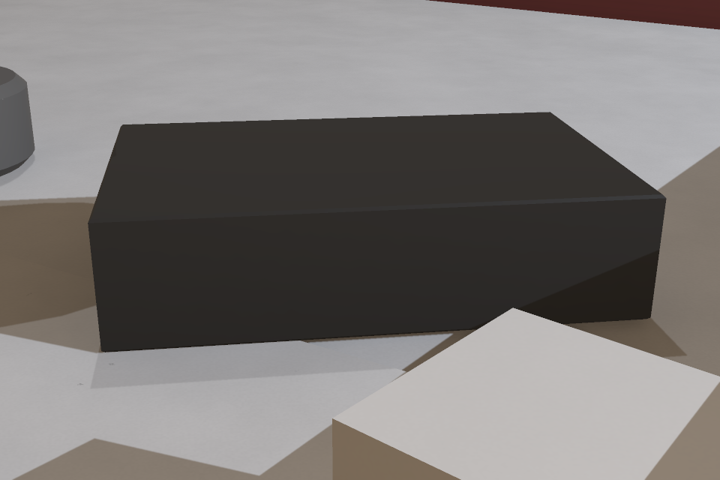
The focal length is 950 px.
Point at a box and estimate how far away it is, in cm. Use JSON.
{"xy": [364, 229], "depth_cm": 23.6}
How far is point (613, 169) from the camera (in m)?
0.265
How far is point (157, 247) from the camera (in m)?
0.230
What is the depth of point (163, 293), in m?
0.235
